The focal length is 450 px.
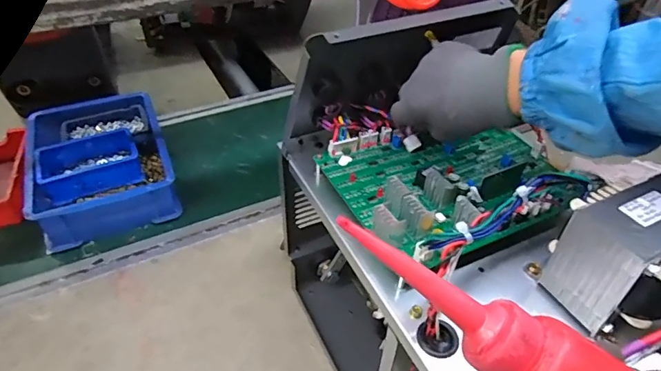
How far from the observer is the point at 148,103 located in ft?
2.79

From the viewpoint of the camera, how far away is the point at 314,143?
490 mm

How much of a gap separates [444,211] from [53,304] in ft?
1.79

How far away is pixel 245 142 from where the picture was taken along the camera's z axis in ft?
2.95

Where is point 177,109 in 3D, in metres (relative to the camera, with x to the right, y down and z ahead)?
(-0.347, -0.173, 1.017)

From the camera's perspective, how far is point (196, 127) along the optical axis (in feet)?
3.09

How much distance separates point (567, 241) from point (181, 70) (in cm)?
99.7

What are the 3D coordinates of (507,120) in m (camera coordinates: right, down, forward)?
(0.146, -0.054, 0.369)

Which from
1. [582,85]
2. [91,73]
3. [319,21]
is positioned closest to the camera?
[582,85]

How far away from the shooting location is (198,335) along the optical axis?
0.59m

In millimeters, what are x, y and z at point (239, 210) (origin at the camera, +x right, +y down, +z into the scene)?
(-153, 43, 758)

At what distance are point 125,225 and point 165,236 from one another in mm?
67

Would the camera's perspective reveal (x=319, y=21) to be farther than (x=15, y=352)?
Yes

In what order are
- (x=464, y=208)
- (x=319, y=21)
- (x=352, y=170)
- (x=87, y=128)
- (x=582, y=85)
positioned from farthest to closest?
(x=319, y=21)
(x=87, y=128)
(x=352, y=170)
(x=464, y=208)
(x=582, y=85)

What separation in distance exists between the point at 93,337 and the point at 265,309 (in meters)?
0.22

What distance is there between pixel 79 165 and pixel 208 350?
0.40m

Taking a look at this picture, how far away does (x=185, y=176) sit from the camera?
2.711 ft

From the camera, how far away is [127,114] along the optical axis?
0.86 metres

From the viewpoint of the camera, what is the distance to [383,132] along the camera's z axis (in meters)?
0.46

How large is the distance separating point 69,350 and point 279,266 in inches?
11.17

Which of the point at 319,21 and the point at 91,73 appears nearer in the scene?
the point at 91,73

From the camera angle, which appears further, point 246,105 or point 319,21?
point 319,21

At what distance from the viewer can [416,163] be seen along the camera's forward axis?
439 millimetres
